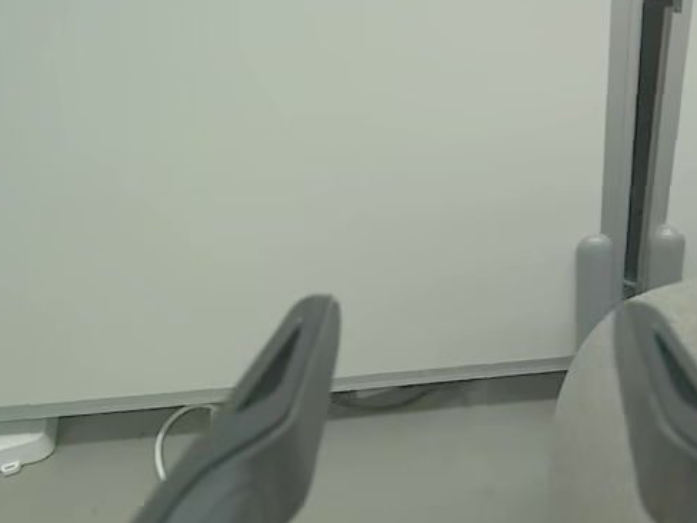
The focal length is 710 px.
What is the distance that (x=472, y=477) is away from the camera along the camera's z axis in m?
0.77

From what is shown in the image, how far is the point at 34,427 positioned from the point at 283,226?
0.43 metres

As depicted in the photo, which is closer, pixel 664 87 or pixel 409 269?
pixel 664 87

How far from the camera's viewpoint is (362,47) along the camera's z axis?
2.141 feet

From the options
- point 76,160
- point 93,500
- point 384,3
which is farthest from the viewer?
point 93,500

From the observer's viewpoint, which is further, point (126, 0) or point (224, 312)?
point (224, 312)

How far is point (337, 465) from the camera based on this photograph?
0.83 meters

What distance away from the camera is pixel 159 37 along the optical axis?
666 millimetres

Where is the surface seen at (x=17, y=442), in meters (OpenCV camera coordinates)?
(-0.392, 0.218, 0.911)

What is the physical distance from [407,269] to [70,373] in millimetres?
405

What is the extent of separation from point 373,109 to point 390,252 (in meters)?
0.15

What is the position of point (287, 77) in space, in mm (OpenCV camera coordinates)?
(-54, -169, 672)

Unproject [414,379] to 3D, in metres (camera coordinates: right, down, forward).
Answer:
(0.078, 0.140, 0.830)

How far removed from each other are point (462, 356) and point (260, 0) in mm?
432

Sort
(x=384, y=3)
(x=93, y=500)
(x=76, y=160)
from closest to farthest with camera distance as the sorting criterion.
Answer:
(x=384, y=3), (x=76, y=160), (x=93, y=500)

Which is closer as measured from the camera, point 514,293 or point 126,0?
point 126,0

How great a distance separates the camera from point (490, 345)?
0.80 meters

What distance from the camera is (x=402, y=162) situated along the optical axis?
27.66 inches

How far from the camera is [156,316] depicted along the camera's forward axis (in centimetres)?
81.0

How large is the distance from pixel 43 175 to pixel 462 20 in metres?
0.43

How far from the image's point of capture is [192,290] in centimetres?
79.2

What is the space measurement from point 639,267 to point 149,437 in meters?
0.63

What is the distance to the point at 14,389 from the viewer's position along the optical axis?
873mm
